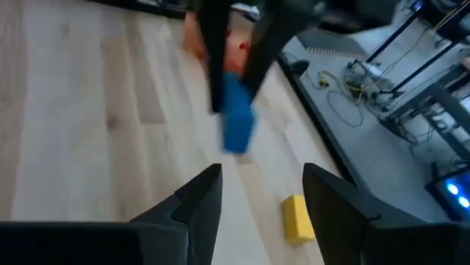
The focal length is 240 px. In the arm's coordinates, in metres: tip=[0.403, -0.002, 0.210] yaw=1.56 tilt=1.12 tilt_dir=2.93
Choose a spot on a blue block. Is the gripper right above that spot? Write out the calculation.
Blue block: pixel (237, 110)
Going straight down, the gripper lands: below the picture
Error right in the picture ≈ -0.014 m
Error up in the picture ≈ 0.034 m
Picture right, in the arm's axes = (cos(yaw), sin(yaw)) = (cos(1.56), sin(1.56)) = (0.011, 1.000)
Picture up, in the arm's axes = (-sin(yaw), cos(yaw)) = (-1.000, 0.011)
Move = error right × picture right + error up × picture up = -0.014 × (0.011, 1.000) + 0.034 × (-1.000, 0.011) = (-0.034, -0.014) m
Goal = tip + move = (0.403, -0.002) + (-0.034, -0.014) = (0.369, -0.016) m
Length of the move = √((-0.034)² + (-0.014)²) = 0.037 m
Lined up (within 0.02 m)? 0.037 ≥ 0.02, so no
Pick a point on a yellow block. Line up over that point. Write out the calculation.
Yellow block: pixel (299, 234)
Going straight down, the gripper lands: below the picture
Error right in the picture ≈ 0.155 m
Error up in the picture ≈ 0.052 m
Picture right, in the arm's axes = (cos(yaw), sin(yaw)) = (cos(1.56), sin(1.56)) = (0.011, 1.000)
Picture up, in the arm's axes = (-sin(yaw), cos(yaw)) = (-1.000, 0.011)
Move = error right × picture right + error up × picture up = 0.155 × (0.011, 1.000) + 0.052 × (-1.000, 0.011) = (-0.050, 0.156) m
Goal = tip + move = (0.403, -0.002) + (-0.050, 0.156) = (0.353, 0.154) m
Length of the move = √((-0.050)² + 0.156²) = 0.164 m
Lined up before moving (within 0.02 m)? 0.164 ≥ 0.02, so no
